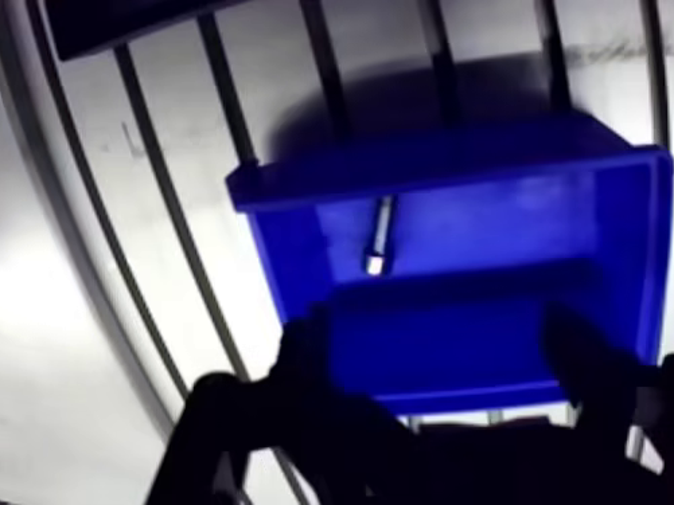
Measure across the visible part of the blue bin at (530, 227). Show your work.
Real size ≈ 11.5 cm
Edges: (444, 131), (479, 408)
Size in pixels = √((479 − 444)² + (408 − 131)²) = 279 px
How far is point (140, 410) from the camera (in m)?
0.333
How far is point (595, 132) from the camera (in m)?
0.177
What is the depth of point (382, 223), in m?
0.244
